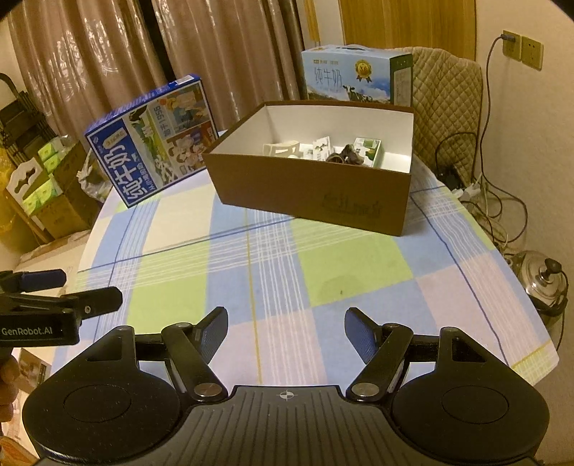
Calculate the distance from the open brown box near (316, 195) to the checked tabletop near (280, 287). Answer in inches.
around 5.8 inches

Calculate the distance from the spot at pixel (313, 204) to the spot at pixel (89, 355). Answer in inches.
around 15.3 inches

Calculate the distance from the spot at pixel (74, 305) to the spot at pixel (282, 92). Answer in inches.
around 63.4 inches

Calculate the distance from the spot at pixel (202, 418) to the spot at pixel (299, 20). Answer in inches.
around 65.5 inches

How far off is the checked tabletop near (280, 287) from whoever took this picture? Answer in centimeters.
around 37.6 centimeters

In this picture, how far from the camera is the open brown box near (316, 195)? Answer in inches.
around 15.9 inches

